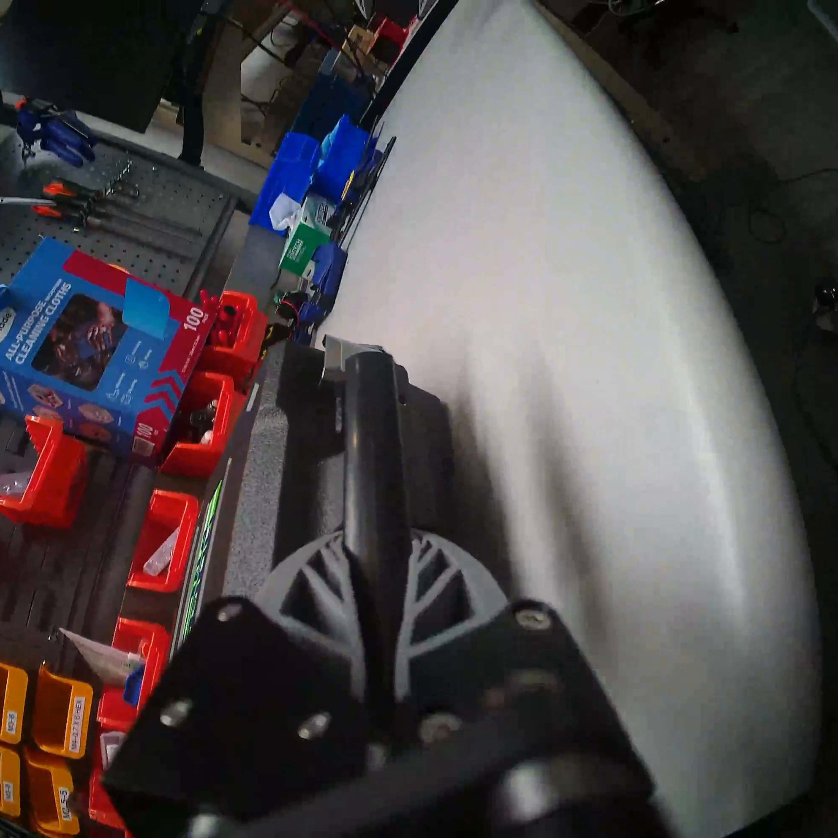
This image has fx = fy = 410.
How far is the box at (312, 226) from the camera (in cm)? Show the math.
Physical size ≈ 15.4 cm
Edge pixels: (290, 271), (326, 201)
Size in the image = √((326 - 290)² + (271 - 201)²) = 79 px
Distance = focal length · physical size / size in the image = 410 · 15.4 / 79 = 79.9 cm
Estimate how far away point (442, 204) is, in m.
0.36
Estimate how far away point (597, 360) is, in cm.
16.6
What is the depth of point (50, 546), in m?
0.49
